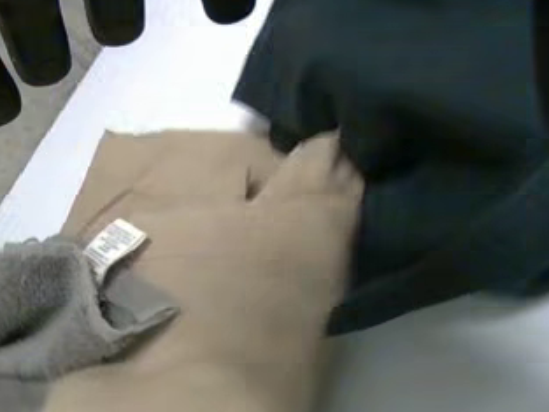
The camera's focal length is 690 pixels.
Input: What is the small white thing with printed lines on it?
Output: It is a fabric care label or tag.
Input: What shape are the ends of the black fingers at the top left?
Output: Rounded
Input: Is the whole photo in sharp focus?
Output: No, the photo is soft, and parts of it are blurred, especially on the right side.
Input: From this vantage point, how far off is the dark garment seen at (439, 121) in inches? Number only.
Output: 11.1
